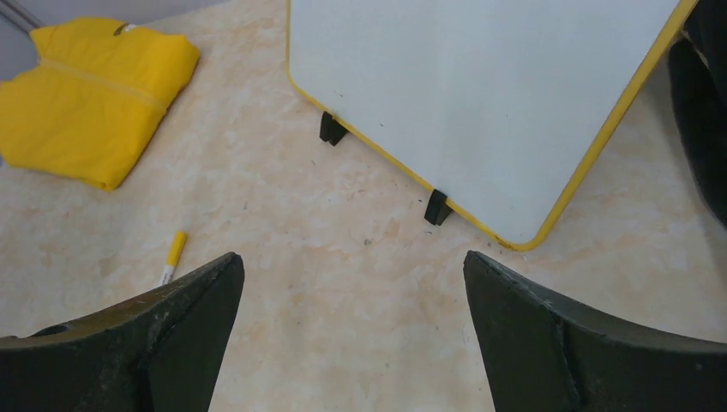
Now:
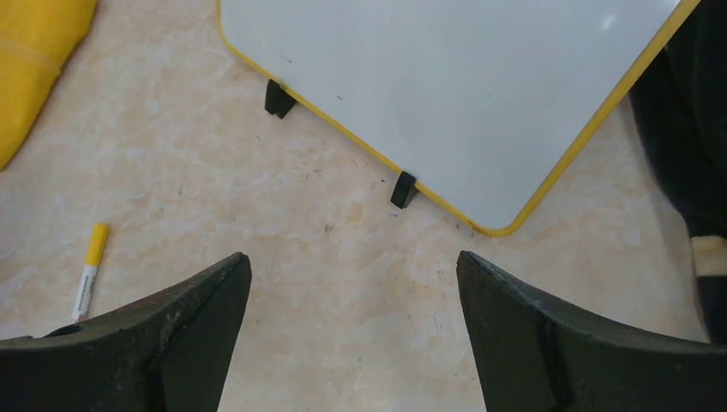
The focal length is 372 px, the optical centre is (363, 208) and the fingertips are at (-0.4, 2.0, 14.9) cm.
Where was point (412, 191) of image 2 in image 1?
[444, 208]
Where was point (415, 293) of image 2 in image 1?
[444, 305]
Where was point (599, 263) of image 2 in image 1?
[639, 286]
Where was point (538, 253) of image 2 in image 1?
[572, 273]
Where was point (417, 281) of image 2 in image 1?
[446, 295]
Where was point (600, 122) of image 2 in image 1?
[607, 136]
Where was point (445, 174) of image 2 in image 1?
[472, 191]
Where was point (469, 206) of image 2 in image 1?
[494, 220]
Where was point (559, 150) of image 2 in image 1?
[572, 163]
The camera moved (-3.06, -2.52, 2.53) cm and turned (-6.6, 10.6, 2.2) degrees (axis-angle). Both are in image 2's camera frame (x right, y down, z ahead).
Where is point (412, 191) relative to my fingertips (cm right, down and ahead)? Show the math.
In image 1: (444, 208)
Lens distortion: small
With the camera's turn undone = (444, 208) rotated by (6.6, -10.6, -2.2) degrees = (373, 164)
Disparity in x = 373 - 412 = -39 px
Pixels from centre = 373 - 363 = 10 px
Depth = (focal length * move right - pixels from centre * move ahead) / disparity = (372 * (-3.06) - 10 * 2.53) / (-39) = (-1138.32 - 25.3) / (-39) = -1163.62 / (-39) = 29.8 cm
Right of the camera = (x - centre x) * depth / focal length = (412 - 363) * 29.8 / 372 = 3.9 cm
Down from the camera = (y - centre y) * depth / focal length = (191 - 208) * 29.8 / 372 = -1.4 cm
Offset = (right, down, depth) - fingertips = (3.9, -1.4, 29.8) - (-0.4, 2.0, 14.9) = (4.3, -3.4, 14.9) cm
Between the fingers? no
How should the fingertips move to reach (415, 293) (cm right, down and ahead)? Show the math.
In image 1: (444, 305)
Lens distortion: small
With the camera's turn undone = (444, 305) rotated by (6.6, -10.6, -2.2) degrees = (376, 257)
Disparity in x = 376 - 415 = -39 px
Pixels from centre = 376 - 363 = 13 px
Depth = (focal length * move right - pixels from centre * move ahead) / disparity = (372 * (-3.06) - 13 * 2.53) / (-39) = (-1138.32 - 32.89) / (-39) = -1171.21 / (-39) = 30.0 cm
Right of the camera = (x - centre x) * depth / focal length = (415 - 363) * 30.0 / 372 = 4.2 cm
Down from the camera = (y - centre y) * depth / focal length = (293 - 208) * 30.0 / 372 = 6.9 cm
Offset = (right, down, depth) - fingertips = (4.2, 6.9, 30.0) - (-0.4, 2.0, 14.9) = (4.6, 4.9, 15.1) cm
Between the fingers? no
